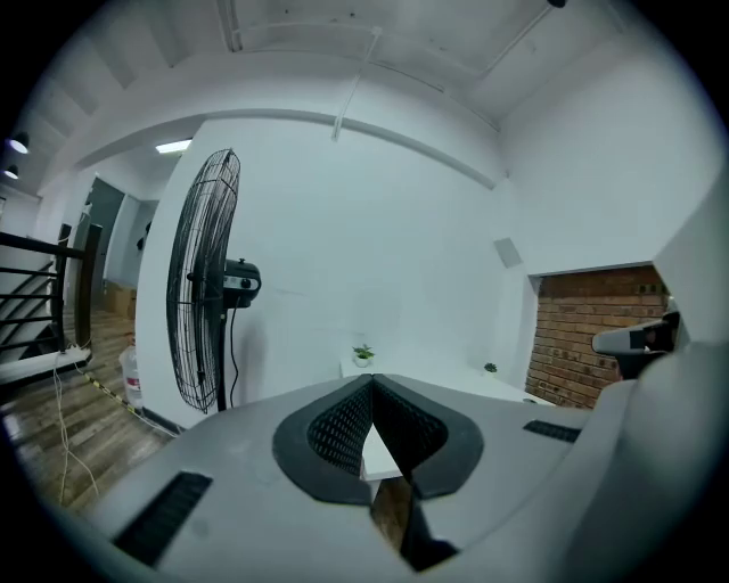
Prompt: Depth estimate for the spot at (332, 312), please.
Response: Roughly 79.0 cm

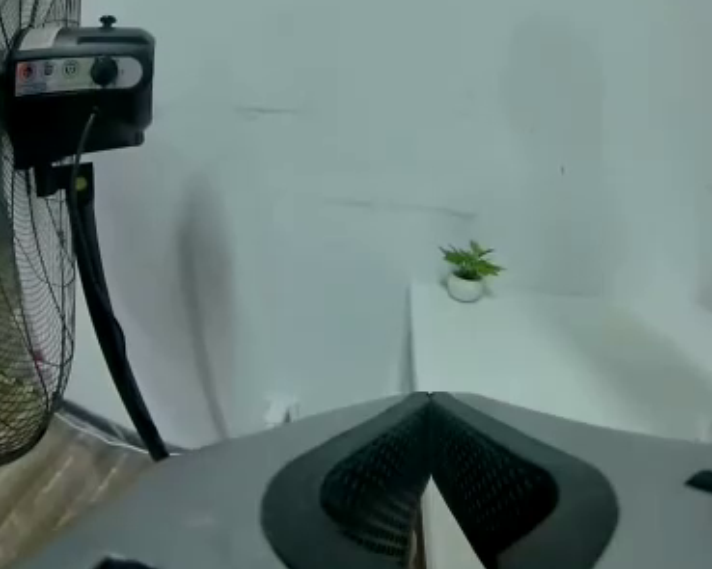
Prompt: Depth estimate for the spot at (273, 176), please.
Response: Roughly 50.9 cm

